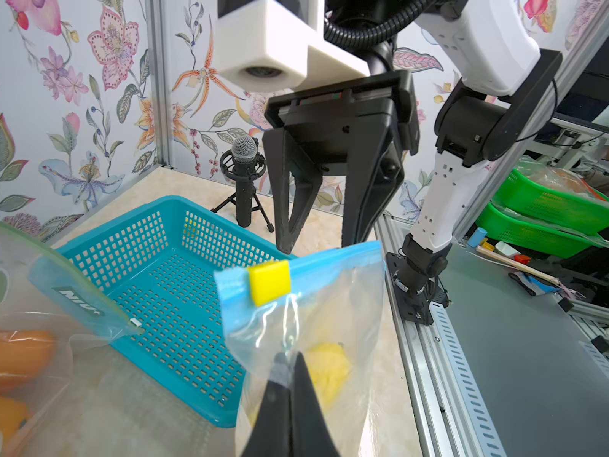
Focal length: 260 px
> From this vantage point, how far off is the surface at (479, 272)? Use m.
That's 0.78 meters.
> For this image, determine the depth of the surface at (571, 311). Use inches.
It's roughly 29 inches from the lens.
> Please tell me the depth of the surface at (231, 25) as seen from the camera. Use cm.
Close to 9 centimeters.
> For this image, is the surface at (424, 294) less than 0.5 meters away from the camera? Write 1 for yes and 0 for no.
0
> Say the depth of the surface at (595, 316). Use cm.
Roughly 76 centimeters.
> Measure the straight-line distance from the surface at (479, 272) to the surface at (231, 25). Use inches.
35 inches
